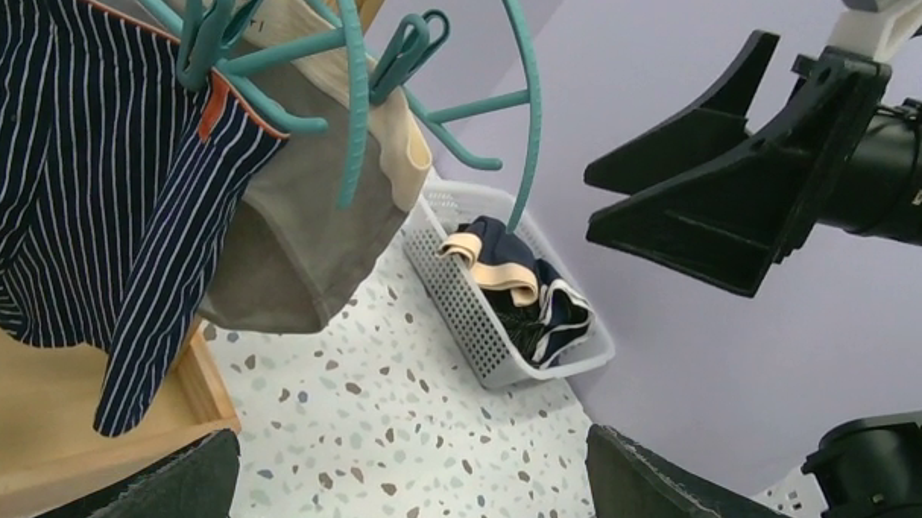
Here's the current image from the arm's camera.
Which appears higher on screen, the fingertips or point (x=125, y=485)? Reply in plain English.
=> The fingertips are higher in the shot.
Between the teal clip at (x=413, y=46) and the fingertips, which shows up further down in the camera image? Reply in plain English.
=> In the camera image, the fingertips appear further down.
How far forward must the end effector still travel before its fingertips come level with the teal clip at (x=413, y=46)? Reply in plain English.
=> Looking down the gripper's axis, the fingertips are behind the teal clip at (x=413, y=46) by 21.9 centimetres.
